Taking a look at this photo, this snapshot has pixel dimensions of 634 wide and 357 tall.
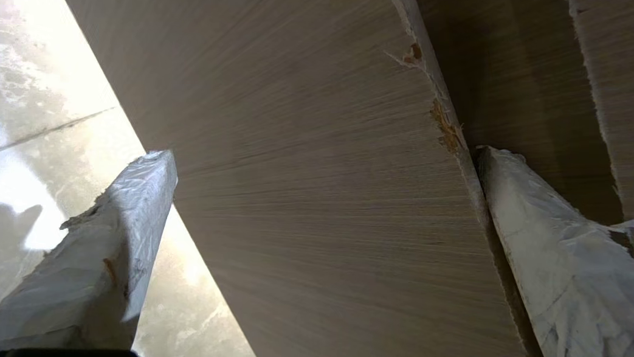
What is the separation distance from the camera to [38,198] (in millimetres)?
371

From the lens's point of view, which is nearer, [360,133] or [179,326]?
[360,133]

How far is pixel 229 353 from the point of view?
0.484 metres

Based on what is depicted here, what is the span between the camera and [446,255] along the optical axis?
134 mm

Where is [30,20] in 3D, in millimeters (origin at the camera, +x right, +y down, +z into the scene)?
(-291, -161, 380)

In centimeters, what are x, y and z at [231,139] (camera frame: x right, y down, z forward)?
(-4.1, -1.9, 18.9)

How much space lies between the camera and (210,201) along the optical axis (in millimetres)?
235

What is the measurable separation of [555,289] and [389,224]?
0.065 m

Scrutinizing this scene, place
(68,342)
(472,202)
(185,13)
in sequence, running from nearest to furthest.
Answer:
(68,342) < (472,202) < (185,13)

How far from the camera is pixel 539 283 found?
3.54 inches

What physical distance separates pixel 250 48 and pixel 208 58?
3.1cm

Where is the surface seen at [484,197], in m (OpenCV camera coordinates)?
(0.051, 0.006, 0.120)

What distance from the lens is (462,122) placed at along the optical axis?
118 mm

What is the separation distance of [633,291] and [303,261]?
0.139 meters

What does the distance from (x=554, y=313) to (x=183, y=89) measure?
0.592ft

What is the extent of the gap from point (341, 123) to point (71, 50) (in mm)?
394

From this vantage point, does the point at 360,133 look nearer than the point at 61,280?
No

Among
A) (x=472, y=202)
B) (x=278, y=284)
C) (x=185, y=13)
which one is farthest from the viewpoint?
(x=278, y=284)

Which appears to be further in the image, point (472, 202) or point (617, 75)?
point (472, 202)

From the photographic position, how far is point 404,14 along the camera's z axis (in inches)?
4.12

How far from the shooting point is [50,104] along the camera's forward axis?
1.260 feet

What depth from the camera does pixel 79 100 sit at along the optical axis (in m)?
0.401

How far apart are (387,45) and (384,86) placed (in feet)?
0.040
